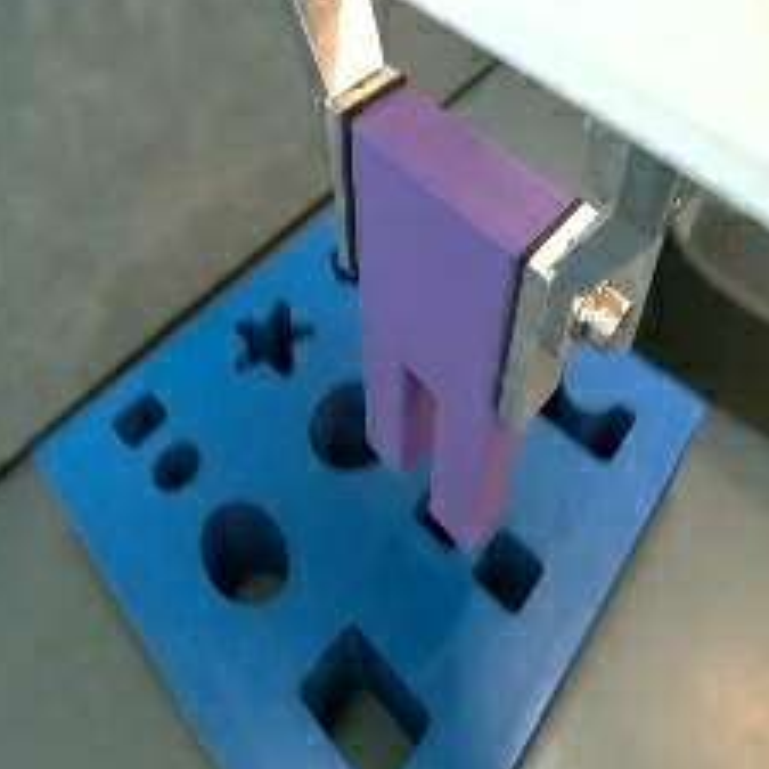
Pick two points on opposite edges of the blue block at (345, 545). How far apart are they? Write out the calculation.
Actual size ≈ 24.2 cm
Opposite edges: (86, 407), (569, 664)
Size in pixels = √((569 − 86)² + (664 − 407)²) = 547 px
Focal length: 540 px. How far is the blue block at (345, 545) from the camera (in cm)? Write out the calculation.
Distance = focal length × actual size ÷ size in pixels = 540 × 24.2 ÷ 547 = 23.9 cm
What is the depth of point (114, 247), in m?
0.34
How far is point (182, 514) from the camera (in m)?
0.23
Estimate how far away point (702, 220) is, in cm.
36.7
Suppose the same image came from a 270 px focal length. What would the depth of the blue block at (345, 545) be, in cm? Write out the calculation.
Distance = focal length × actual size ÷ size in pixels = 270 × 24.2 ÷ 547 = 11.9 cm
